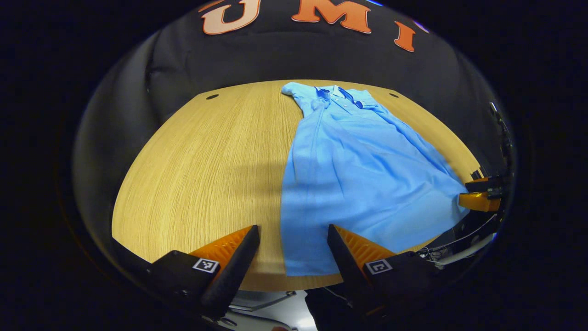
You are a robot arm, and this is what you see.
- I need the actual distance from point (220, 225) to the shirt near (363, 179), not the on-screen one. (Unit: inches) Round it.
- About 8 inches
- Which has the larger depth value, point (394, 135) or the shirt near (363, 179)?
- Point (394, 135)
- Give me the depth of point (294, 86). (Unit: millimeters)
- About 401 millimeters
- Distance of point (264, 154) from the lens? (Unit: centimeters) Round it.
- About 24 centimeters
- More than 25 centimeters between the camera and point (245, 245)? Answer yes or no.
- No
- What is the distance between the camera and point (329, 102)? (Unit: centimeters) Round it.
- About 35 centimeters
